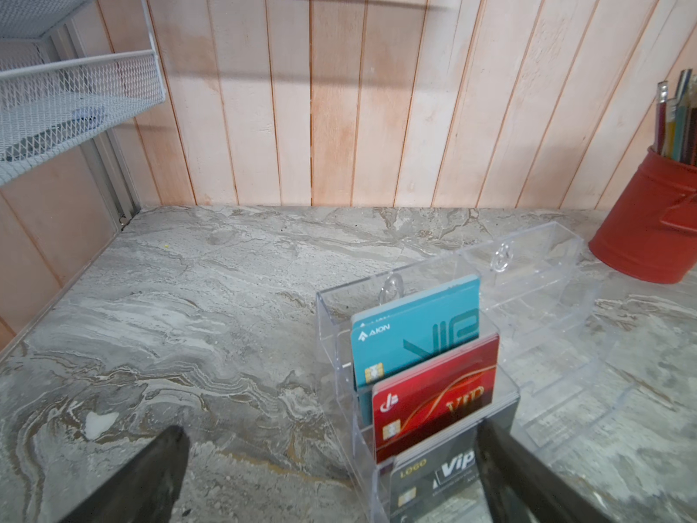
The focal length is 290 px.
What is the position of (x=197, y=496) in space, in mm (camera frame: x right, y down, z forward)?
(-90, 130, 163)

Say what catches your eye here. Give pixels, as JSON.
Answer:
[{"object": "clear acrylic rack", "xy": [530, 290]}]

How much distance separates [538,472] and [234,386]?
20.2cm

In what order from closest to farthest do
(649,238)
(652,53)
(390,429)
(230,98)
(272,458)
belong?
(390,429) → (272,458) → (649,238) → (230,98) → (652,53)

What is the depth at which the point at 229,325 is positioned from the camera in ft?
0.854

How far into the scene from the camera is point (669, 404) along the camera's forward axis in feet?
0.787

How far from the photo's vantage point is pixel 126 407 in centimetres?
19.7

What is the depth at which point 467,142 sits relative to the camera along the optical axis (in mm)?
460

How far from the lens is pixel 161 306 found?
271 millimetres

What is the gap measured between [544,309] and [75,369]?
0.427 m

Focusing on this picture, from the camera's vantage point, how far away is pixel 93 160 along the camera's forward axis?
1.219 feet

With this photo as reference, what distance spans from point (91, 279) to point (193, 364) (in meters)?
0.171

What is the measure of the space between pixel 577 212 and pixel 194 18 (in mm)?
589

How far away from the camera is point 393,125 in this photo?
1.425 ft

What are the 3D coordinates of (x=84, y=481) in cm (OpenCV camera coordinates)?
(-16.0, 12.4, 16.2)

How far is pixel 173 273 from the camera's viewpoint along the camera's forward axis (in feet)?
1.009

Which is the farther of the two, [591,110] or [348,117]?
[591,110]

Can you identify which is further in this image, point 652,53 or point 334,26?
point 652,53
